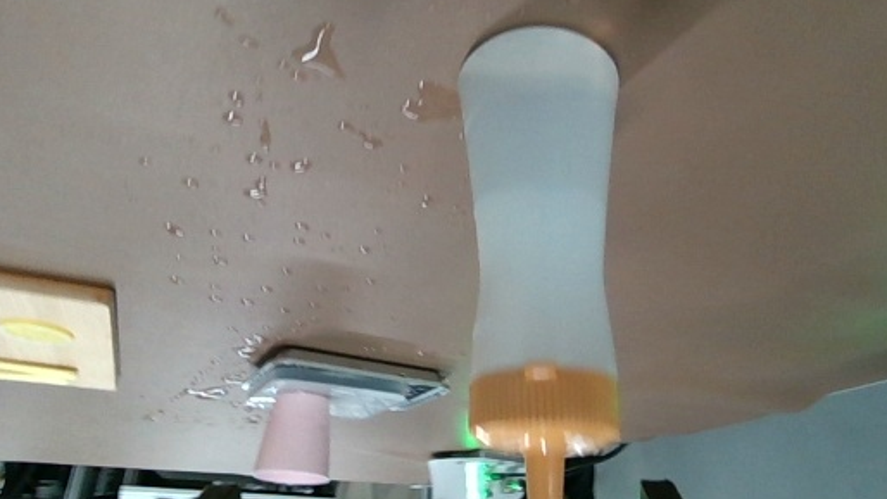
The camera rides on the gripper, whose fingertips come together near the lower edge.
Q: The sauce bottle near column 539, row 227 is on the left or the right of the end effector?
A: Right
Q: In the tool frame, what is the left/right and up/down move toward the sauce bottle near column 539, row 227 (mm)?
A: Right: 30 millimetres, then up: 57 millimetres
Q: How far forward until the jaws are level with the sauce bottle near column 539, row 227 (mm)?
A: ~85 millimetres
